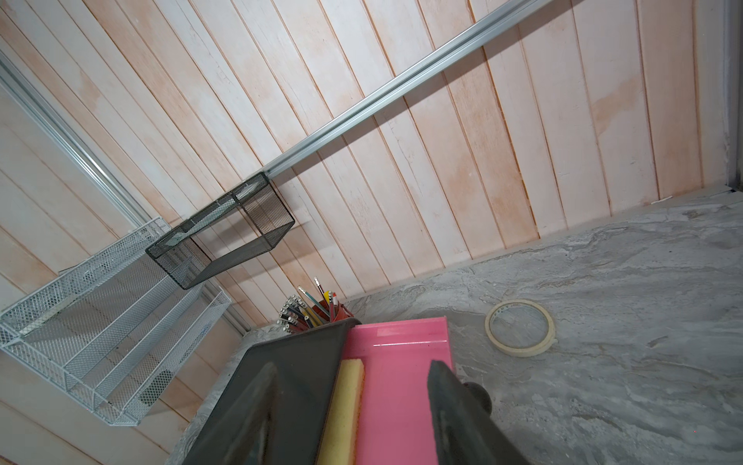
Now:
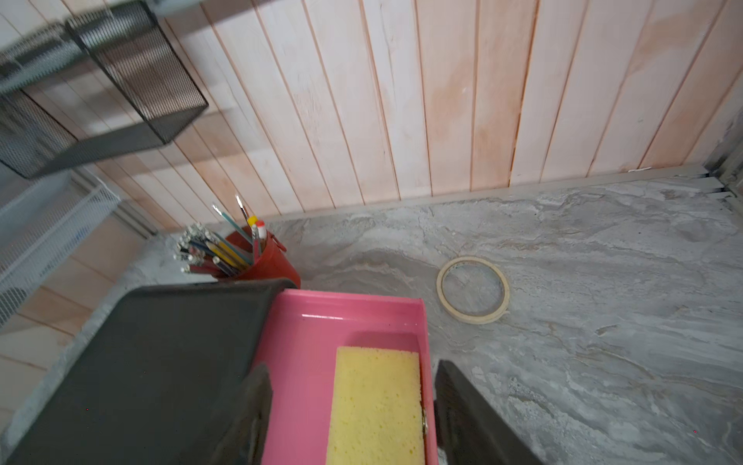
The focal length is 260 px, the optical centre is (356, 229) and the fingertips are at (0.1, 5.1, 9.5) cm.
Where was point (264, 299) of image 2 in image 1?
[342, 330]
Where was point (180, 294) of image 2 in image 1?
[285, 340]
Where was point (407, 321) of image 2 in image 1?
[437, 339]
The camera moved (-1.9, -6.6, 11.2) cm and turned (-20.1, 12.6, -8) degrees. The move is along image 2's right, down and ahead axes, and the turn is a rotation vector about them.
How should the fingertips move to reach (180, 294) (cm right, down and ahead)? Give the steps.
In image 1: (285, 340)
Lens distortion: small, but non-square pixels can throw off triangulation
Depth ≈ 26.5 cm
Right of the camera ≈ -18.0 cm
Down from the camera ≈ 6.2 cm
From the fingertips = (right, down, depth) - fingertips = (-18.0, 6.2, 26.5) - (0.1, 5.1, 9.5) = (-18.1, 1.1, 17.0) cm
Between the fingers? no
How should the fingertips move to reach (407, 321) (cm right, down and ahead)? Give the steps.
In image 1: (437, 339)
Lens distortion: small
Corrected for the turn = (437, 339) rotated by (20.1, -12.6, 8) degrees = (365, 245)
Parallax in y = 245 - 321 = -76 px
Pixels from centre = 245 - 229 = 16 px
Depth = (focal length * move down - pixels from centre * move ahead) / parallax = (260 * (-6.6) - 16 * 11.2) / (-76) = (-1716 - 179.2) / (-76) = -1895.2 / (-76) = 24.9 cm
Right of the camera ≈ 4.9 cm
Down from the camera ≈ 8.2 cm
From the fingertips = (right, down, depth) - fingertips = (4.9, 8.2, 24.9) - (0.1, 5.1, 9.5) = (4.8, 3.1, 15.4) cm
Between the fingers? no
